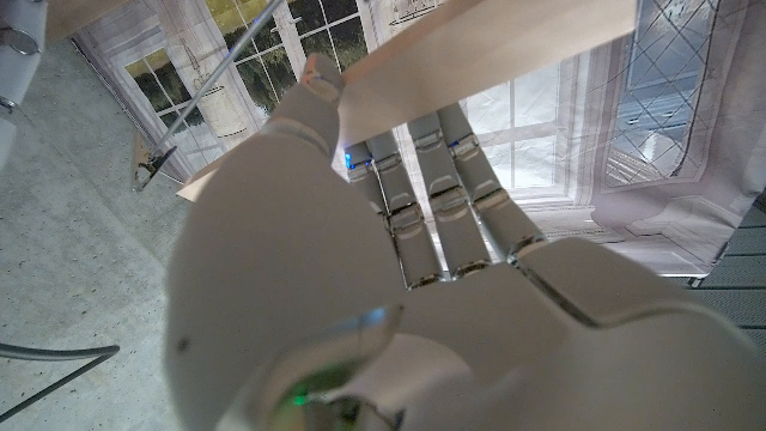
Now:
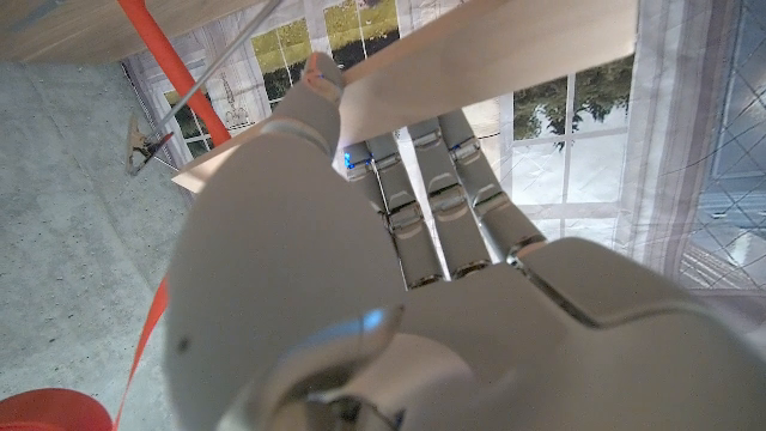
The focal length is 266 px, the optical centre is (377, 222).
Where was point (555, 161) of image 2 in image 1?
[502, 90]
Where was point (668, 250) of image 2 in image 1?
[596, 157]
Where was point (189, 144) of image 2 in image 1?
[162, 116]
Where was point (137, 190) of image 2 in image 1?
[121, 170]
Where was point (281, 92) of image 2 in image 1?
[245, 52]
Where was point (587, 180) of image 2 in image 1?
[529, 104]
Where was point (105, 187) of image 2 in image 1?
[91, 170]
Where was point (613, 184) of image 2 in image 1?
[550, 106]
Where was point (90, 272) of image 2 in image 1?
[99, 251]
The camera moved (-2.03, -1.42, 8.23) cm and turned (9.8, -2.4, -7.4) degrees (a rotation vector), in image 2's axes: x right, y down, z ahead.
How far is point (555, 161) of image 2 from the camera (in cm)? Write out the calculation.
In image 1: (502, 90)
Lens distortion: small, but non-square pixels can throw off triangulation
Depth by eye ~ 48.4 cm
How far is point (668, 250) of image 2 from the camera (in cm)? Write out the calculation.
In image 1: (596, 157)
Lens distortion: small
Corrected for the turn = (596, 157) rotated by (-9.8, 2.4, 7.4) degrees = (615, 232)
Shift in x = 615 - 668 = -53 px
Pixels from centre = 615 - 377 = 238 px
Depth = (focal length * move right - pixels from centre * move ahead) / shift = (266 * (-2.03) - 238 * 8.23) / (-53) = (-539.98 - 1958.74) / (-53) = -2498.72 / (-53) = 47.1 cm
